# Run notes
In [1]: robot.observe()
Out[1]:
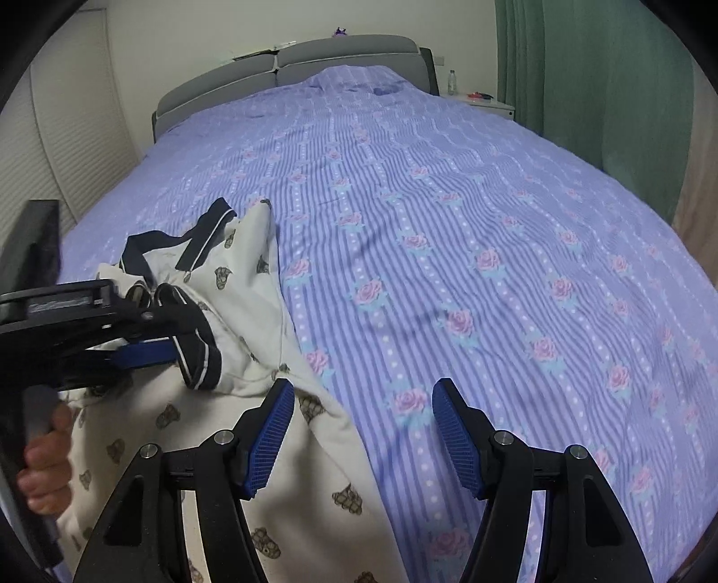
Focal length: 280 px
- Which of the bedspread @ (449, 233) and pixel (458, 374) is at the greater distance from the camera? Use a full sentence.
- Of the bedspread @ (449, 233) and pixel (458, 374), the one with the larger depth is the bedspread @ (449, 233).
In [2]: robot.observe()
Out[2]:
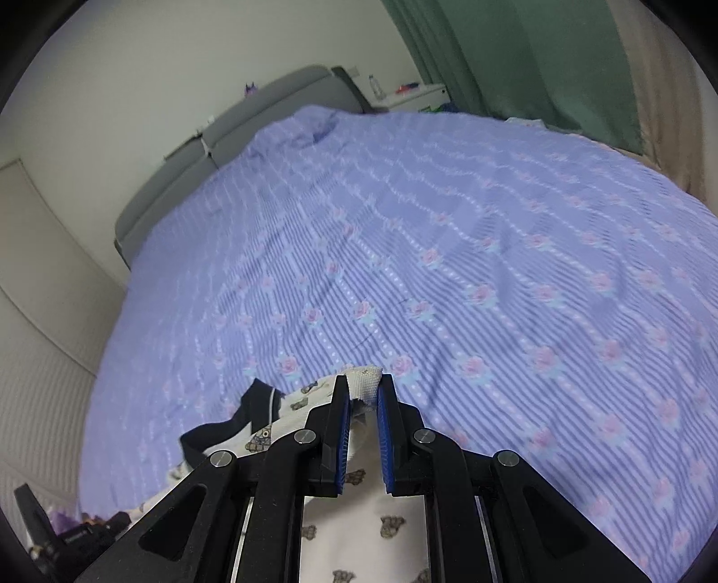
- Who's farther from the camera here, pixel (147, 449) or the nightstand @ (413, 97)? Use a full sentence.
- In terms of distance to the camera, between pixel (147, 449) and the nightstand @ (413, 97) the larger belongs to the nightstand @ (413, 97).
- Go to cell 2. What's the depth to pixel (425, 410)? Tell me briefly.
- The z-distance from the camera to pixel (425, 410) is 21.8 cm.
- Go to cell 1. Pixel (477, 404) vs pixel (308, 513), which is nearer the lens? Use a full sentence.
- The nearer to the camera, of pixel (477, 404) and pixel (308, 513), is pixel (308, 513).
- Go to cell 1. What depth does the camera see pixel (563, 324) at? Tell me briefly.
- The camera is separated from pixel (563, 324) by 16.4 cm.
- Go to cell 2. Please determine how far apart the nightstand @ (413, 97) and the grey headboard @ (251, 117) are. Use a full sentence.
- Taking depth into account, the nightstand @ (413, 97) and the grey headboard @ (251, 117) are 105.3 cm apart.
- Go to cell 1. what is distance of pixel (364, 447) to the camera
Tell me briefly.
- The camera is separated from pixel (364, 447) by 13.1 cm.
